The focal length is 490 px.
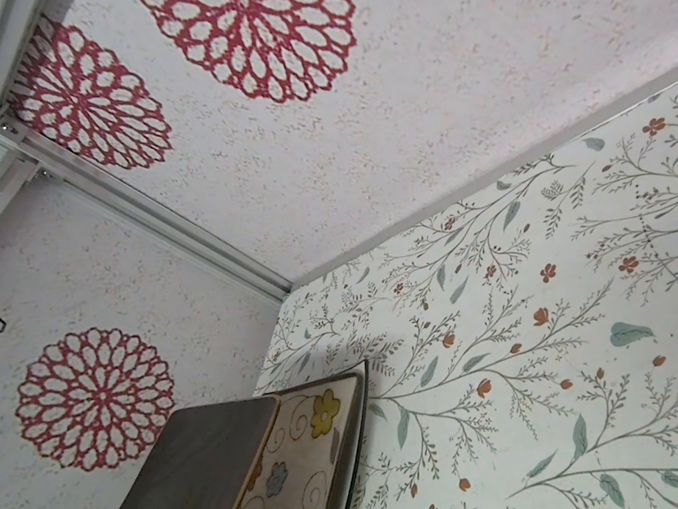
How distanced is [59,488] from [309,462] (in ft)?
1.075

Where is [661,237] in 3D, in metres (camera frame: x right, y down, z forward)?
(0.237, -0.013, 0.320)

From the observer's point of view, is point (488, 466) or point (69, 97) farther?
point (69, 97)

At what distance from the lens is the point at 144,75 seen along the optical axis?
630 millimetres

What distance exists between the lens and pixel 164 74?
24.37 inches

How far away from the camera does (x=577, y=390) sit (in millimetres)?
318

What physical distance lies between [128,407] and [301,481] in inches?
12.62

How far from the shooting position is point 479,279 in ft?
1.534

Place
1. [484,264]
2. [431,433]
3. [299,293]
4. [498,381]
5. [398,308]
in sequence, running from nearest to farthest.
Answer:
[498,381]
[431,433]
[484,264]
[398,308]
[299,293]

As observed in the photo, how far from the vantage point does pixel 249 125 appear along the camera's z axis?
64.2 cm

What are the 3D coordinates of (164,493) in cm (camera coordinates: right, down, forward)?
(-15.2, 20.7, 48.8)

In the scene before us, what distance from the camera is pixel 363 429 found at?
480 millimetres

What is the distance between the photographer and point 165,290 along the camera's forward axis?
80.9cm

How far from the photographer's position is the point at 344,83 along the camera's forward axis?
55.5 cm

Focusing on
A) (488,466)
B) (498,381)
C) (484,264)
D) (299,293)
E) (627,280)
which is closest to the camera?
(627,280)

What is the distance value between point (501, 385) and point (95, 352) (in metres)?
0.560

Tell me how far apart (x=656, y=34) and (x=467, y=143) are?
0.219 meters

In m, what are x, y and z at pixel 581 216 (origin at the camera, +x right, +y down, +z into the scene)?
(0.211, -0.032, 0.395)

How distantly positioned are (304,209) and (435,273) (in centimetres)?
26.0

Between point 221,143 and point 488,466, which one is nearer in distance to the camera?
point 488,466

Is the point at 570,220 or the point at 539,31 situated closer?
the point at 570,220

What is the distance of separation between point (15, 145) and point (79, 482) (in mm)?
395

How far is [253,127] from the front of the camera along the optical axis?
642 mm
